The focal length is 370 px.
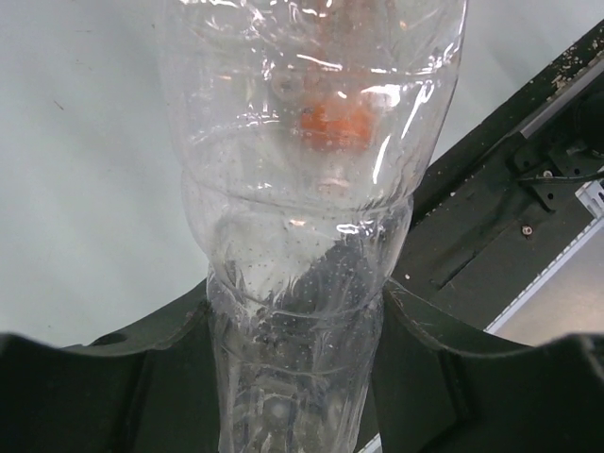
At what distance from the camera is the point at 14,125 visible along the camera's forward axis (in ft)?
0.97

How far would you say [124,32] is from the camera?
0.31 meters

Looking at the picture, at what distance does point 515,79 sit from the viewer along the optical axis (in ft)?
1.22

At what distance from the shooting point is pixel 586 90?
0.38 meters

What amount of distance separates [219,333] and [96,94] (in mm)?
282

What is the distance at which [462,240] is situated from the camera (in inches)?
13.71

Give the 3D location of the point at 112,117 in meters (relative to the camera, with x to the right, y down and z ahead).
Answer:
(-0.161, -0.094, 0.307)

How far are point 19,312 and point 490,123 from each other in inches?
17.86

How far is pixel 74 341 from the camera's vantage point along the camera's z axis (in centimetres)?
29.4

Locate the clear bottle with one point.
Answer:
(302, 208)

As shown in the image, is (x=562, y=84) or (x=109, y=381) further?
(x=562, y=84)

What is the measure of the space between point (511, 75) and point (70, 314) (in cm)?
46.5

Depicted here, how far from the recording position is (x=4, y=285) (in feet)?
0.94

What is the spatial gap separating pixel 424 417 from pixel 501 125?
0.37 m

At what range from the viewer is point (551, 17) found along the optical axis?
0.38 meters

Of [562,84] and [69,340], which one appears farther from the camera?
[562,84]

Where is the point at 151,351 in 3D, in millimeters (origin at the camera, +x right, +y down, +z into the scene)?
(-28, 22, 66)

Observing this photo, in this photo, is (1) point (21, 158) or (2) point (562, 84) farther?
(2) point (562, 84)
